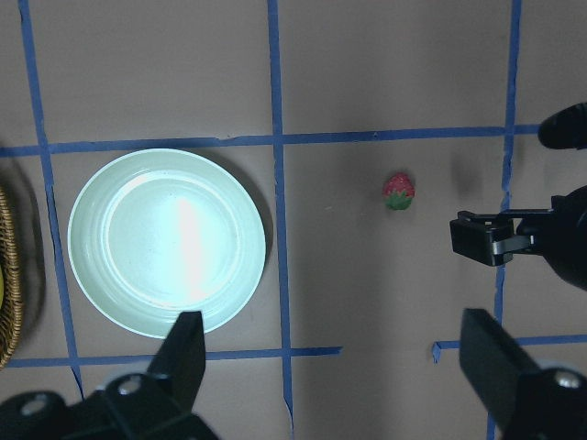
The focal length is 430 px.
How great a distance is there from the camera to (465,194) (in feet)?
1.485

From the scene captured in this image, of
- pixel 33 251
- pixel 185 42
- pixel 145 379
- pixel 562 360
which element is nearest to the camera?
pixel 145 379

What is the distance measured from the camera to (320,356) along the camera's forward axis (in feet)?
1.596

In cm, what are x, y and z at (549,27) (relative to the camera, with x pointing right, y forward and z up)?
(24.5, 42.1, 18.8)

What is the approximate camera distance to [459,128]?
0.438 meters

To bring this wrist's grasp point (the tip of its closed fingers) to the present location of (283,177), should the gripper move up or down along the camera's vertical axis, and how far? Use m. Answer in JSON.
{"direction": "up", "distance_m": 0.081}

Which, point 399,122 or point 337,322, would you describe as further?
point 337,322

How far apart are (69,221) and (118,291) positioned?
89 millimetres

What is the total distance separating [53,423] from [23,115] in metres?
0.427

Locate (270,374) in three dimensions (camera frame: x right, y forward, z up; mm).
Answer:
(-35, 489, -178)

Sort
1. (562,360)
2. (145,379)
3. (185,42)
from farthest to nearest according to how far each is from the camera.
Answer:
(562,360) > (185,42) > (145,379)

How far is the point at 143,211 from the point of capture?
0.444 metres

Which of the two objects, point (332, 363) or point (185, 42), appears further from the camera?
point (332, 363)

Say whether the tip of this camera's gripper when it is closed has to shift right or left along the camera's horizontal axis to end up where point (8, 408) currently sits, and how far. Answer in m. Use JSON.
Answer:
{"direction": "left", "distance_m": 0.075}

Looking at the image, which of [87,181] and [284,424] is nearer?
[87,181]

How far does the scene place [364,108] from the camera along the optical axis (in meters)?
0.432

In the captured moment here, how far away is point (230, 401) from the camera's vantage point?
0.495 metres

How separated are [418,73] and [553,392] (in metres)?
0.385

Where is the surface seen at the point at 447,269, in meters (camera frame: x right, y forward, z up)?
(0.160, 0.469, -0.057)

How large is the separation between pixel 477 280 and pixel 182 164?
0.338m

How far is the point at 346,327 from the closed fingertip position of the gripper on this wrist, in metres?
0.334

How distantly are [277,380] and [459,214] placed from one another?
27.3cm

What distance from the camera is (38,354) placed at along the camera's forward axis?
0.478 meters

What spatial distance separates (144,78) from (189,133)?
6.7cm

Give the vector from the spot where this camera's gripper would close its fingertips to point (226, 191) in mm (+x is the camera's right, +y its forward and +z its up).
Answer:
(-87, 276, 66)

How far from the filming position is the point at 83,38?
16.26 inches

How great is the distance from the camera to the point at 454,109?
0.434 metres
